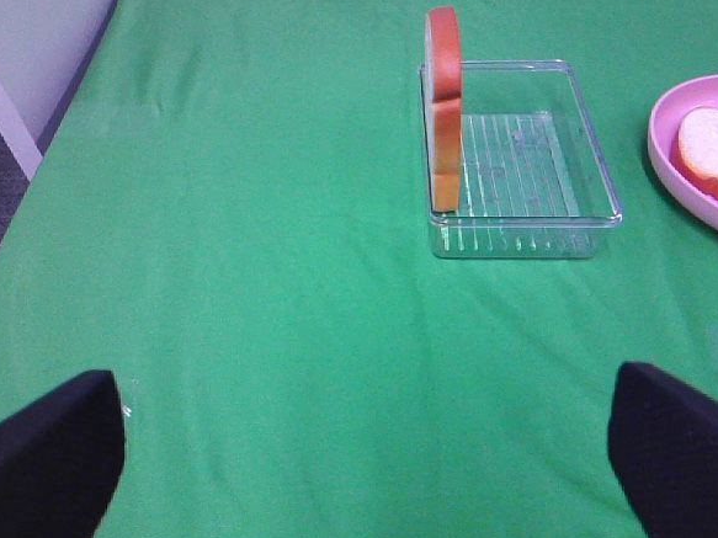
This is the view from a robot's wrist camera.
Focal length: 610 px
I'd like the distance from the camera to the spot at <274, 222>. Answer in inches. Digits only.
19.1

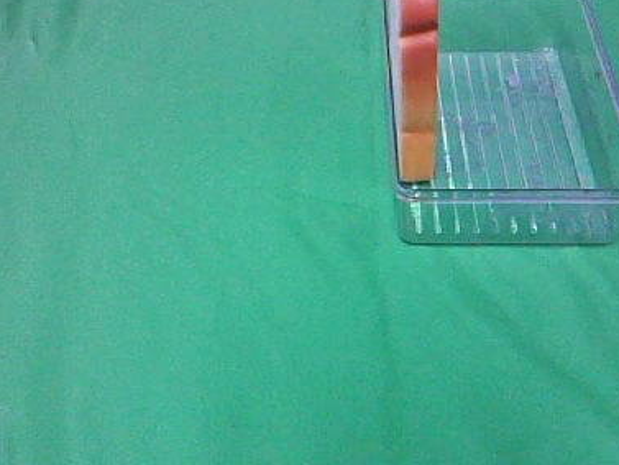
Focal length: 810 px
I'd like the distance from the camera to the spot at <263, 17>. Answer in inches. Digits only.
23.6

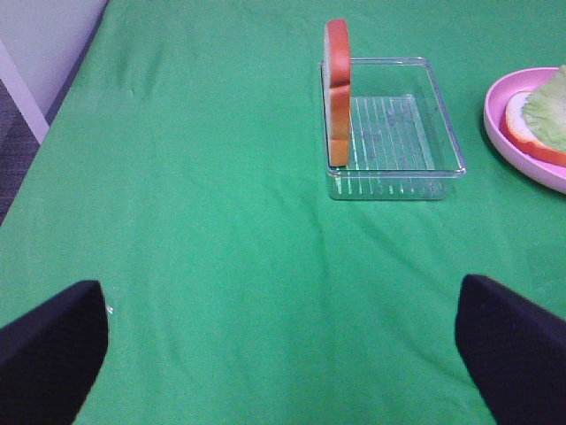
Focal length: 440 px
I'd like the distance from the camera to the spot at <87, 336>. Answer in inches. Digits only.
4.3

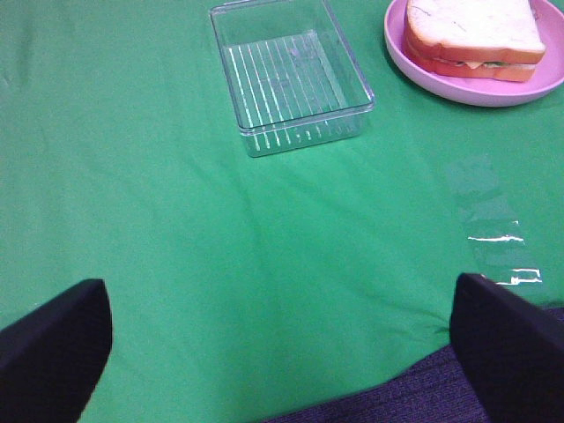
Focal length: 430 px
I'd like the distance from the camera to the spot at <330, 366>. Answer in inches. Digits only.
13.0

